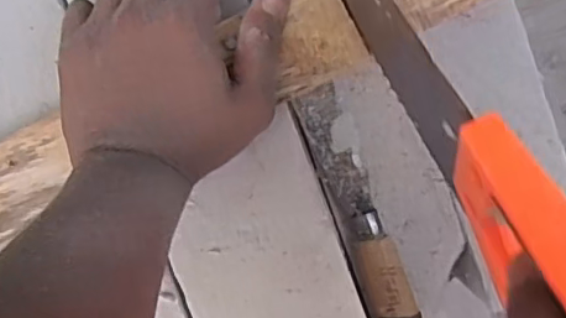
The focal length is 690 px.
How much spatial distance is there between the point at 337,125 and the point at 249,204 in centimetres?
20.5

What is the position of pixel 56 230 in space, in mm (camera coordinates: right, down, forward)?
(-90, 28, 263)

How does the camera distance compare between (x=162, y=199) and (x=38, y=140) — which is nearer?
(x=162, y=199)

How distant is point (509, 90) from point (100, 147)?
0.390 m

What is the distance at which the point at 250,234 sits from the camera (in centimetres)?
41.8

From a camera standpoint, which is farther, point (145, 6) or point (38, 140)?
point (38, 140)

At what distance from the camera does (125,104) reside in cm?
32.8

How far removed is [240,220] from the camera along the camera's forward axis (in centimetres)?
41.6

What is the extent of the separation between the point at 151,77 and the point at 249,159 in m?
0.103

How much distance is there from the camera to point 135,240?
277 mm

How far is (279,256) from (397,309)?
213 millimetres

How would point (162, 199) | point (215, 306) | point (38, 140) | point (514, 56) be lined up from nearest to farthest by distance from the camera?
point (162, 199) < point (38, 140) < point (215, 306) < point (514, 56)

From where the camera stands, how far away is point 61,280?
0.235m

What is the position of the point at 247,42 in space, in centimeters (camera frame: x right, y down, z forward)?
(-1.9, -5.8, 34.7)

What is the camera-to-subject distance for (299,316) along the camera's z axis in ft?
1.392

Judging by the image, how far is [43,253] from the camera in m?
0.248

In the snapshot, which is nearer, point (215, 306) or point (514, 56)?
point (215, 306)

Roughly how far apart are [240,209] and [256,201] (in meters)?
0.011

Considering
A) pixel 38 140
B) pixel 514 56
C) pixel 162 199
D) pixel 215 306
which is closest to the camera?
pixel 162 199

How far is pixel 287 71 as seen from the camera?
370 millimetres

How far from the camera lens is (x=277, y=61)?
0.365 metres

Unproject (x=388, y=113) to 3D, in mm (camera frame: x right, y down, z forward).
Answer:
(88, -39, 619)

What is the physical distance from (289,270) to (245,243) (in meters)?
0.031
